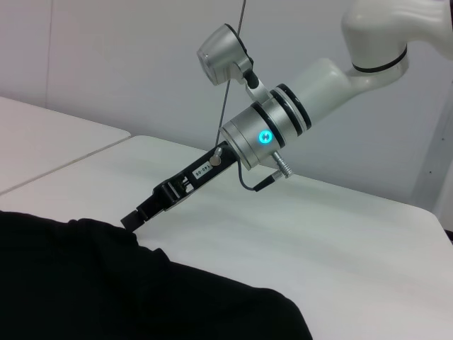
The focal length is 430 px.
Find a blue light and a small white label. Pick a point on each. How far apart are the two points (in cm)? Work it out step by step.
Blue light: at (266, 136), depth ≈ 45.2 cm
Small white label: at (207, 166), depth ≈ 47.3 cm
Gap across the image ≈ 7.1 cm
Depth gap = 47.3 - 45.2 = 2.1 cm
Total distance = √(gap across the image² + depth gap²) = √(7.1² + 2.1²) = 7.4 cm
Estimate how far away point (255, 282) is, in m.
0.455
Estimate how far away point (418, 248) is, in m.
0.620
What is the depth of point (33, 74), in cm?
93.3
